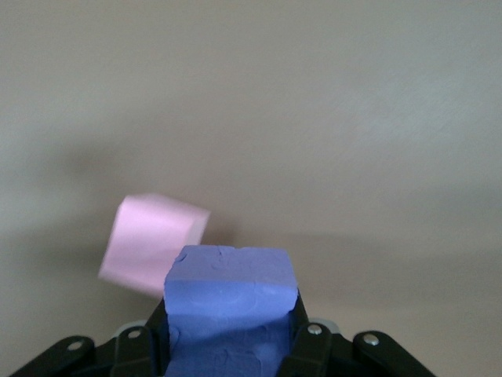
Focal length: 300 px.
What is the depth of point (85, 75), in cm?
29.7
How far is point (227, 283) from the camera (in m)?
0.134
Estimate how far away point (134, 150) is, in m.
0.296
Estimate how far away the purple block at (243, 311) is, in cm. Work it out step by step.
Physical size ≈ 5.3 cm
Endpoints: (166, 311), (289, 311)
Size in pixels = 289 - 166 = 123 px
Distance from the camera = focal length * physical size / size in pixels = 300 * 5.3 / 123 = 12.9 cm
